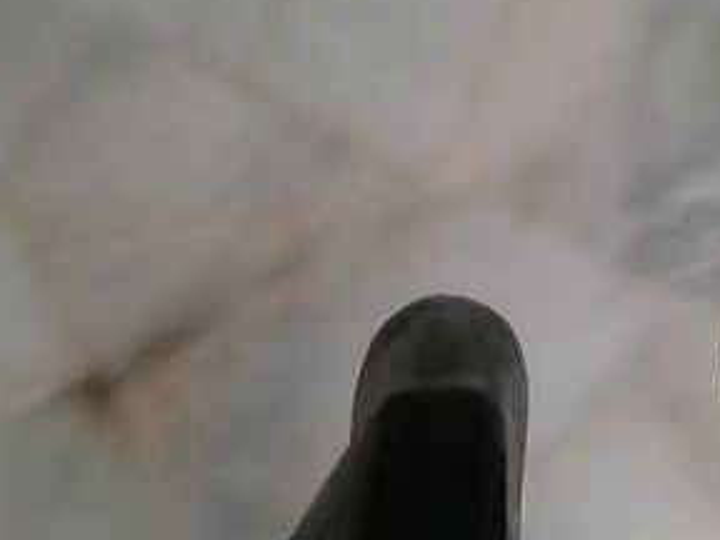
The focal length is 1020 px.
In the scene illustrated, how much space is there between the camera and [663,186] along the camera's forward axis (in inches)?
24.90

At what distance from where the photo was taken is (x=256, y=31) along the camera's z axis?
732 millimetres

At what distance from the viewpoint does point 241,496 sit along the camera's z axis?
0.655m

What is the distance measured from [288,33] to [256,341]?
217mm

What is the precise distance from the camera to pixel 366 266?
2.167ft

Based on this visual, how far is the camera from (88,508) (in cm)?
67.2

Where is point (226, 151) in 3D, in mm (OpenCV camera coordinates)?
(-88, -80, 703)

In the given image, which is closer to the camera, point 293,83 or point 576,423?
point 576,423

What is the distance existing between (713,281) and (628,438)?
0.114 metres

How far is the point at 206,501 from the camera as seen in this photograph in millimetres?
659

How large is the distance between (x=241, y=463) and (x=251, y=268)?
4.95 inches

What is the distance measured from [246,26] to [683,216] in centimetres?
33.6

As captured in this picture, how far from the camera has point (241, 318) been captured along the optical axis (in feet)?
2.203

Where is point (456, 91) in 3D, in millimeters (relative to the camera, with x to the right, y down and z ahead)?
(64, -118, 671)

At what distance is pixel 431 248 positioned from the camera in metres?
0.654

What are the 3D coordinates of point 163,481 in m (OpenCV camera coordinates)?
(-0.123, 0.135, 0.666)

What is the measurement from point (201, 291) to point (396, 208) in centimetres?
13.8

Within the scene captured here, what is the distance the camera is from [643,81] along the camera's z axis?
0.648 meters

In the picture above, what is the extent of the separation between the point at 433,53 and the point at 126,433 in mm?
320
